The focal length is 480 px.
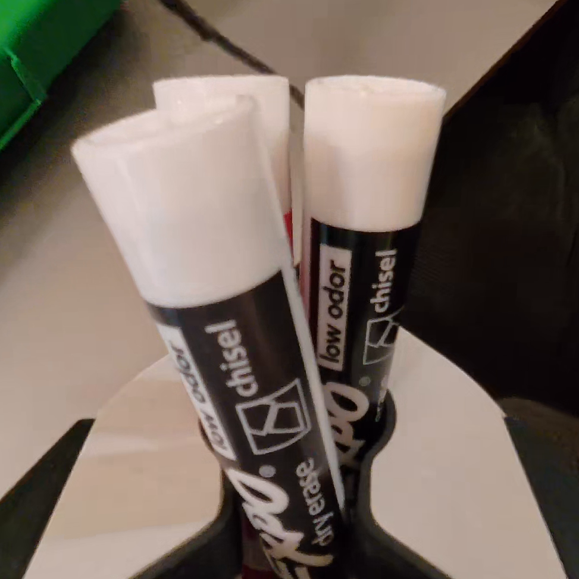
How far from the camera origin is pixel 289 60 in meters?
0.22

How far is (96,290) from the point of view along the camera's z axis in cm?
19.8

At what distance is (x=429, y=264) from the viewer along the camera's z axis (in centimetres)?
30.5

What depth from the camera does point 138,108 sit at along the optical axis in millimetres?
213

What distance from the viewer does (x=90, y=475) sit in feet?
0.25

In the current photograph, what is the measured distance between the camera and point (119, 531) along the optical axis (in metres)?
0.07

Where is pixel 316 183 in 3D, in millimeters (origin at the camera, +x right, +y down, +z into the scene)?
(4, -14, 70)

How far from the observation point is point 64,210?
0.667 ft

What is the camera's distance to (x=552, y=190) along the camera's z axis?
293mm

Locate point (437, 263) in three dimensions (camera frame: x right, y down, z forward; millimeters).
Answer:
(93, -12, 303)

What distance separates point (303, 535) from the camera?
0.239 ft
